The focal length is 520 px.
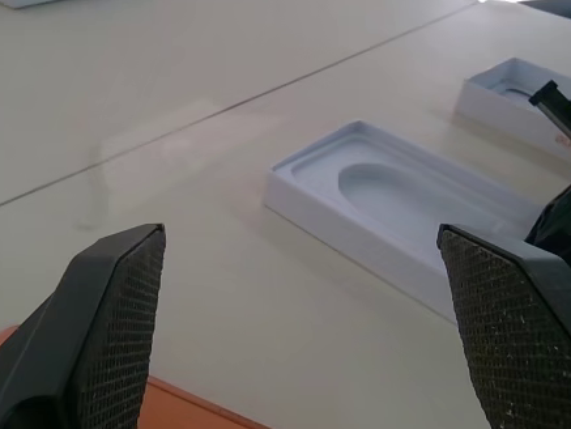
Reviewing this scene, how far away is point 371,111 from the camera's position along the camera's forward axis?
0.397 metres

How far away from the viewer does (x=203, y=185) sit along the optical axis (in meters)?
0.295

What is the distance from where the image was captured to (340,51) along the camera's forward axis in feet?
1.585

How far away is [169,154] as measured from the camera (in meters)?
0.313

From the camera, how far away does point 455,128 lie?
394 mm

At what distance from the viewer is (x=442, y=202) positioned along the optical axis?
309 mm

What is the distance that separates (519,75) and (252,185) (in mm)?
289

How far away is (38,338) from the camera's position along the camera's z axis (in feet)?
0.204

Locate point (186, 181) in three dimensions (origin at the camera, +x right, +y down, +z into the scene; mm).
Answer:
(-58, -19, 296)

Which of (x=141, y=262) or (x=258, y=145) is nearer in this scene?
(x=141, y=262)

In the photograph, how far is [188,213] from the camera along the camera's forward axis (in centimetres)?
27.4

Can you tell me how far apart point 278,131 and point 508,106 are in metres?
0.174

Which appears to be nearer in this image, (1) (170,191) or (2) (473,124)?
(1) (170,191)

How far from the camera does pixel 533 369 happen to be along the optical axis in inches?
2.84

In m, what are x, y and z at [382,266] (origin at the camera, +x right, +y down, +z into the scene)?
(0.047, 0.025, 0.253)

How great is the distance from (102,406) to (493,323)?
2.34 inches

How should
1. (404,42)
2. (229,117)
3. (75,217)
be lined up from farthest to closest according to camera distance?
(404,42), (229,117), (75,217)

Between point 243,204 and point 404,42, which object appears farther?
point 404,42

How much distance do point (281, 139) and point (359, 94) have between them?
0.104m

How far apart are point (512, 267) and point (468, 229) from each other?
0.065 ft

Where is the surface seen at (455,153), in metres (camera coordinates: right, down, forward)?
(0.118, -0.043, 0.364)

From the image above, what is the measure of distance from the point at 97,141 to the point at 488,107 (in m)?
0.286

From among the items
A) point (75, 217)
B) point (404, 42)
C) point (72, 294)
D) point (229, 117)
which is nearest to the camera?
point (72, 294)
